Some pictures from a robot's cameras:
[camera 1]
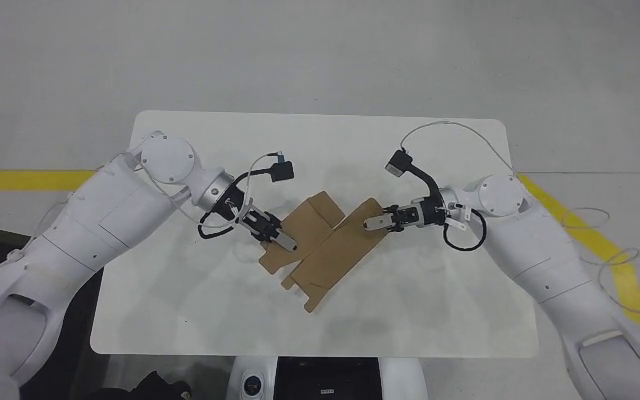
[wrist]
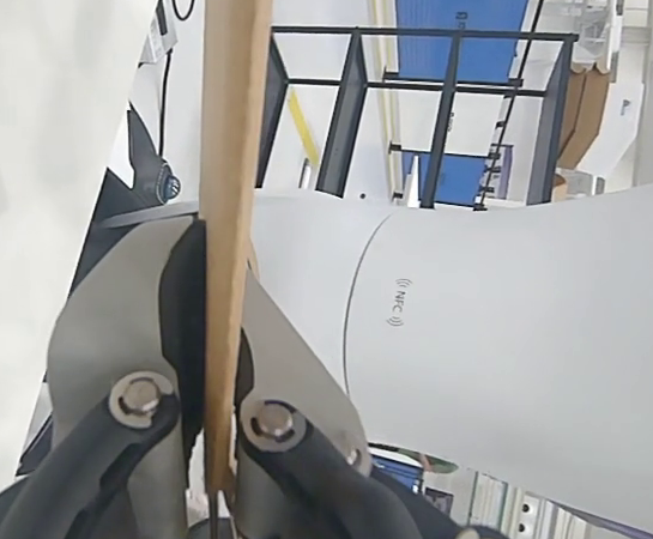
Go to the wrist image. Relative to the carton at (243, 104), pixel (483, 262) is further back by 37.1 centimetres.
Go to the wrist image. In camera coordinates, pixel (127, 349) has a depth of 9.7 centimetres.
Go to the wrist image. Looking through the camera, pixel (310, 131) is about 304.6 centimetres away.
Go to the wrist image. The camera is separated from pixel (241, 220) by 8.0 centimetres.
